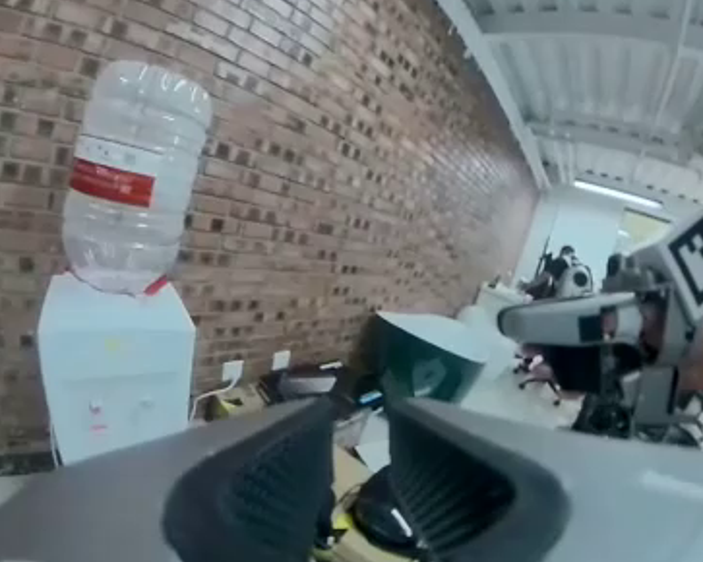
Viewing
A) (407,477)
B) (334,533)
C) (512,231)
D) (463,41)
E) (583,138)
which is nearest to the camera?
(407,477)

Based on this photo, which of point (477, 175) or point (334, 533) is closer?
point (334, 533)

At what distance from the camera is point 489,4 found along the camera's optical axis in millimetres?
1448

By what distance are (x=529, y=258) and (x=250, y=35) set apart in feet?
15.41

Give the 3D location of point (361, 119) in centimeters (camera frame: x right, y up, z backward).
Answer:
(4.3, 71.5, -118.2)

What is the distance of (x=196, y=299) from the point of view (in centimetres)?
96.9

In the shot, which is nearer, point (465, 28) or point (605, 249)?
point (465, 28)

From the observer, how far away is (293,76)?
892mm

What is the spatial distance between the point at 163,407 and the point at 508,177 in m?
3.37

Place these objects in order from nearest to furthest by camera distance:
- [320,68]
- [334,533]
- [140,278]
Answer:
1. [140,278]
2. [334,533]
3. [320,68]

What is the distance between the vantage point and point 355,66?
3.434 ft

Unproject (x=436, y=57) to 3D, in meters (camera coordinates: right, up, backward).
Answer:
(0.487, 1.265, -1.362)

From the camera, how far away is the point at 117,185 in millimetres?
400

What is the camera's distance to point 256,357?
1.26 metres

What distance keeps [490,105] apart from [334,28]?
1.68m

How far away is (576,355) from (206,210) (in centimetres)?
99.0

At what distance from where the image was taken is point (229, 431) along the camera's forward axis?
0.269 feet

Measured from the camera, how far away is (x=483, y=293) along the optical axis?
333.5cm

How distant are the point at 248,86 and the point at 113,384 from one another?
2.996 feet

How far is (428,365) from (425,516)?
1.61 metres

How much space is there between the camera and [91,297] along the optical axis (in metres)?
0.47

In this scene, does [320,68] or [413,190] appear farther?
[413,190]

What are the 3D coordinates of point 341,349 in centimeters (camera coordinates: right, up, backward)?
(-5.6, -40.9, -171.4)
